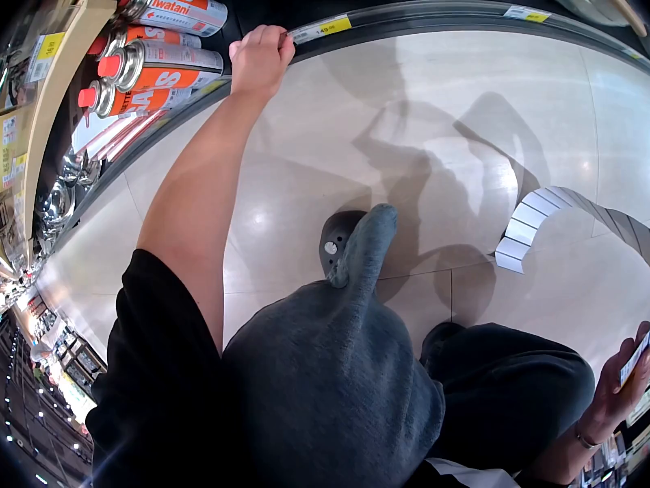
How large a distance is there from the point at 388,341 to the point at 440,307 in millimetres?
421

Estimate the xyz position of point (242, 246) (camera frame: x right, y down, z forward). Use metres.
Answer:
(-0.193, 0.006, 0.560)

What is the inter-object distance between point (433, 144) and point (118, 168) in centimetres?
68.2

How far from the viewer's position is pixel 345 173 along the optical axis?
42.2cm

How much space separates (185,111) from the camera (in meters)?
0.330

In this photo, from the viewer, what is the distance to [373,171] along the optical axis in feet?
1.345

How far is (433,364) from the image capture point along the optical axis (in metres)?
0.490

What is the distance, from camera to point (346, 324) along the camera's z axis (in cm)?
13.7

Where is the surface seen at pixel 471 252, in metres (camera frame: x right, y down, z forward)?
(0.290, 0.017, 0.435)

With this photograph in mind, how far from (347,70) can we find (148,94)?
31.1 centimetres

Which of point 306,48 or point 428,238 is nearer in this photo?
point 306,48

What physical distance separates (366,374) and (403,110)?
382 mm

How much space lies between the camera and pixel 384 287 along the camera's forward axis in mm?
520

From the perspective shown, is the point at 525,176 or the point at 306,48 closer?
the point at 306,48

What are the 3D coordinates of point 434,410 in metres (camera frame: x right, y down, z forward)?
(0.074, 0.115, 0.132)

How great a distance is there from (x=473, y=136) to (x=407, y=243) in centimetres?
23.5

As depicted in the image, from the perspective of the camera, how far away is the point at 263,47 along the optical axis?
0.703 ft

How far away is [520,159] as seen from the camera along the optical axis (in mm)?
329

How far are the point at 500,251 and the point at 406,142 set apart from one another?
0.941 feet

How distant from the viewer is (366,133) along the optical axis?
1.257 feet
